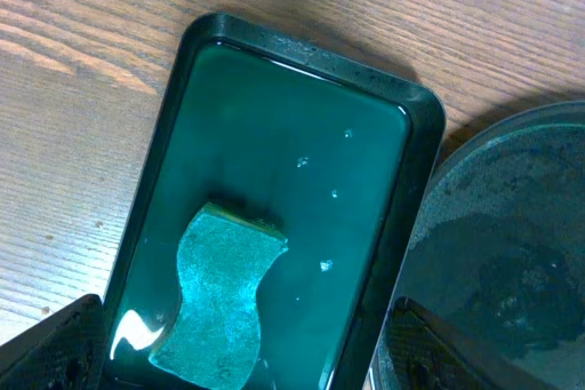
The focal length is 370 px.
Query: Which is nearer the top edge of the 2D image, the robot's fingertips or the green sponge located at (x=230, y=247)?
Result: The green sponge located at (x=230, y=247) is closer to the top edge than the robot's fingertips.
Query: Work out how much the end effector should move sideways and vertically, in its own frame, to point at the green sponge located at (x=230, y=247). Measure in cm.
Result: Shift 1.1 cm to the left and 7.7 cm down.
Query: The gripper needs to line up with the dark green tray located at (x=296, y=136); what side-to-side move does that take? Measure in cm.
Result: Just about 3.8 cm to the right.
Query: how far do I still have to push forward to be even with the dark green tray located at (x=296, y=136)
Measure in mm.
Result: 200 mm ahead.
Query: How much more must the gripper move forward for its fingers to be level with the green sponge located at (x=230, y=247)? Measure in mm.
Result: Approx. 137 mm.
